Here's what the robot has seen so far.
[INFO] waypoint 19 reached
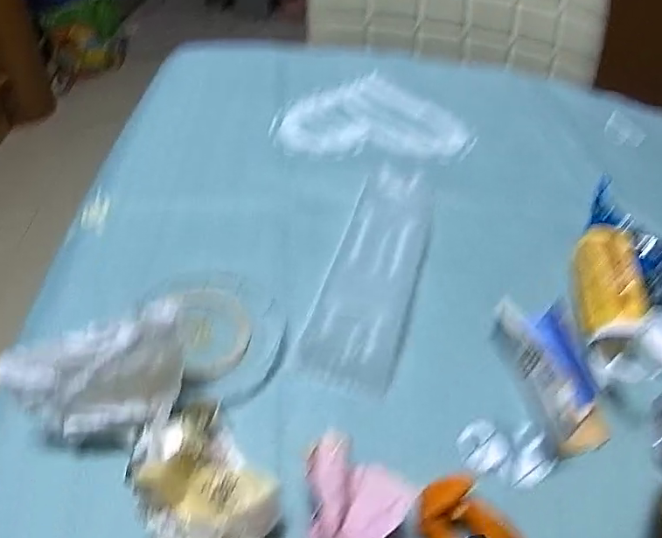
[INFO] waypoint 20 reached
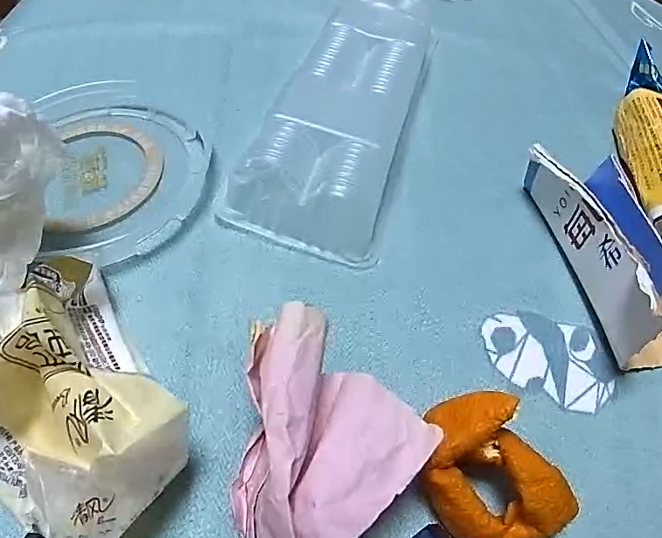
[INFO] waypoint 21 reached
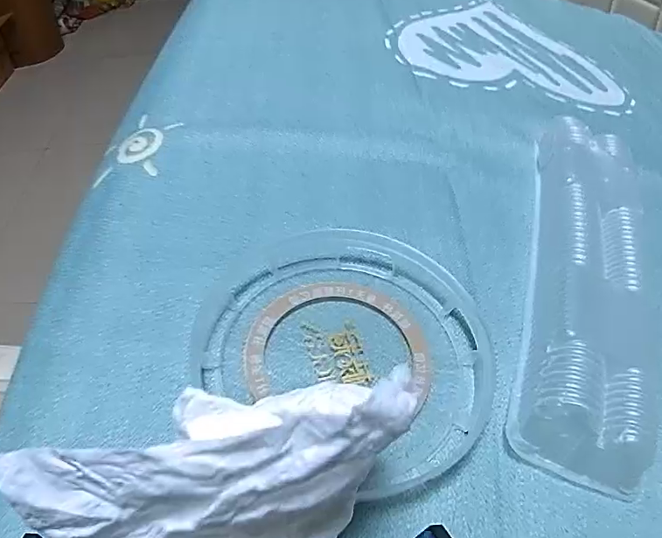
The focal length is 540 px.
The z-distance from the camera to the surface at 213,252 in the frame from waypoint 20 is 16.4 centimeters.
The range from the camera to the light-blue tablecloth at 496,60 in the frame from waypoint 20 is 26.8 centimeters.
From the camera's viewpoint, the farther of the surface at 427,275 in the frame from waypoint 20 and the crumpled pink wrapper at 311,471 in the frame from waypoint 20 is the surface at 427,275 in the frame from waypoint 20.
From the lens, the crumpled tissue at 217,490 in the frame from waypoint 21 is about 8.4 centimeters away.
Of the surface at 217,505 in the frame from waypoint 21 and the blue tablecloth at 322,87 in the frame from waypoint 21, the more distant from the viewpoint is the blue tablecloth at 322,87 in the frame from waypoint 21.
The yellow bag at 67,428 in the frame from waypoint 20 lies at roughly 9.6 centimeters from the camera.
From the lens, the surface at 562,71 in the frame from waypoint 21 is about 31.6 centimeters away.
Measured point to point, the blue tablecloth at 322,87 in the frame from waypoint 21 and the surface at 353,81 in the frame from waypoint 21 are 1.9 centimeters apart.
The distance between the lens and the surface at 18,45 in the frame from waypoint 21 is 176.0 centimeters.
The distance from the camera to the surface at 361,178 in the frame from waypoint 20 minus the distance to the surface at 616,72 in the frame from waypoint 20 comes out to -13.2 centimeters.
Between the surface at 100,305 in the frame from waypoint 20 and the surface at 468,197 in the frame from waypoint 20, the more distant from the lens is the surface at 468,197 in the frame from waypoint 20.
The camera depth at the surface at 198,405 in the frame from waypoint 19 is 22.9 centimeters.
